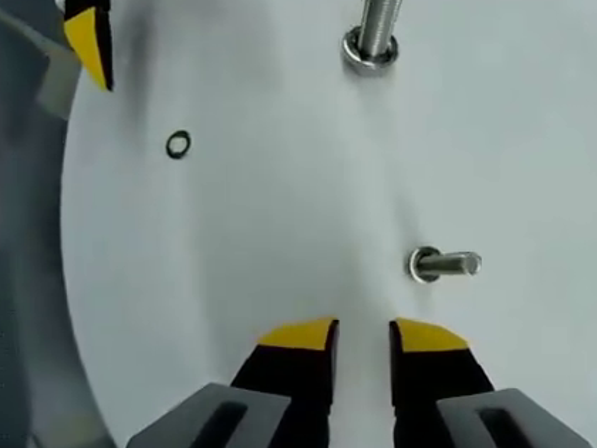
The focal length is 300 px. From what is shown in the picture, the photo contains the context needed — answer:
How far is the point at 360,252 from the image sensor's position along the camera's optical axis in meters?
0.157

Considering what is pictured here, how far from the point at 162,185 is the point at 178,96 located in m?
0.062

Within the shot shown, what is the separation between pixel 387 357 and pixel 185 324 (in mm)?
113

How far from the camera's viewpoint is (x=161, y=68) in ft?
0.608

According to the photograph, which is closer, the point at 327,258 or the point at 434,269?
the point at 434,269

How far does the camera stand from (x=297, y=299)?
0.156m

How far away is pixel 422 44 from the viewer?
17.4cm

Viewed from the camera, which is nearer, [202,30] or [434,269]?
[434,269]

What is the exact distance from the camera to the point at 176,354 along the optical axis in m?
0.156

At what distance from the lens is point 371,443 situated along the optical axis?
0.460 ft

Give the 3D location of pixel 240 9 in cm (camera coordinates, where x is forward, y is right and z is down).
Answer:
(18.9, -5.3, -16.3)

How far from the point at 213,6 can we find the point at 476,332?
300 millimetres

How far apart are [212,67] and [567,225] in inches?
10.76

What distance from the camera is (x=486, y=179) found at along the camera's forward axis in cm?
15.7

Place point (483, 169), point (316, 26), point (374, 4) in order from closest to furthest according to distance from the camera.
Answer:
point (374, 4), point (483, 169), point (316, 26)

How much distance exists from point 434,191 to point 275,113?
105 mm

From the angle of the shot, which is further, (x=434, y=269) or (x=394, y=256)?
(x=394, y=256)

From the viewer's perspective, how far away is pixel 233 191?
16.7 centimetres

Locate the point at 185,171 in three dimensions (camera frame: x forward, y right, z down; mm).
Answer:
(171, -69, -30)

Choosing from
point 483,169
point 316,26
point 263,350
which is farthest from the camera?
point 316,26

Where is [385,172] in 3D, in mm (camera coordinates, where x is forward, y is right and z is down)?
(162, 49, -29)

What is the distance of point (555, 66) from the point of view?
0.543ft

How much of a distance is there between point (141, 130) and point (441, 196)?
19.7 cm
